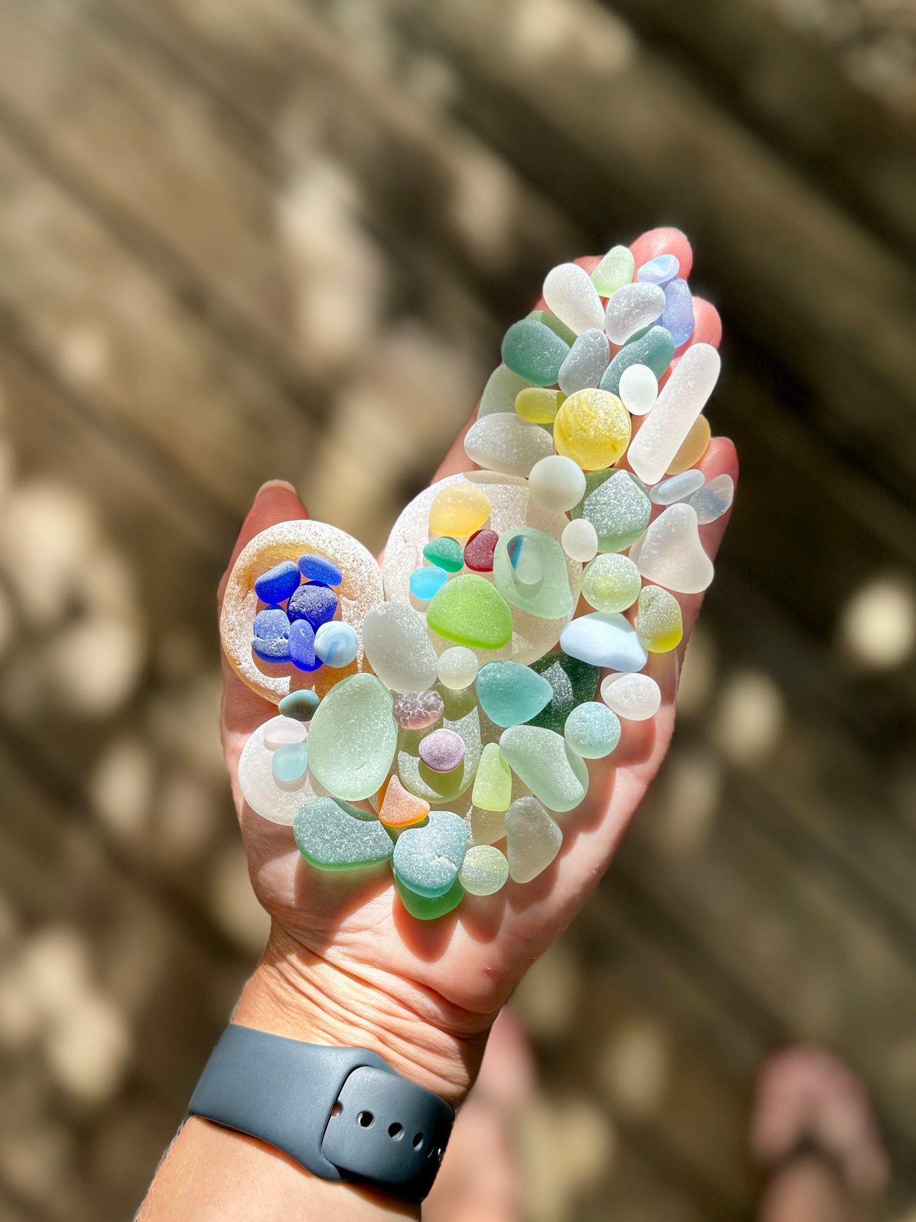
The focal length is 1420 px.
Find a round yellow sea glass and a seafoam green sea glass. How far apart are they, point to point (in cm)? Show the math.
Round yellow sea glass: at (593, 429), depth ≈ 29.7 cm
Seafoam green sea glass: at (353, 738), depth ≈ 29.2 cm
Gap in the image plane ≈ 8.1 cm
Depth gap = 29.7 − 29.2 = 0.5 cm
Total distance = √(gap in the image plane² + depth gap²) = √(8.1² + 0.5²) = 8.1 cm
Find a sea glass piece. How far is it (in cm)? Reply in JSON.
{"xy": [674, 412], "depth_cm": 30.0}
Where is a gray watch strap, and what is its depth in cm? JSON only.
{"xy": [328, 1108], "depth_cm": 28.8}
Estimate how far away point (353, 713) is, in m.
0.292
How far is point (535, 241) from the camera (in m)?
0.401
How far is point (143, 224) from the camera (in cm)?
40.5
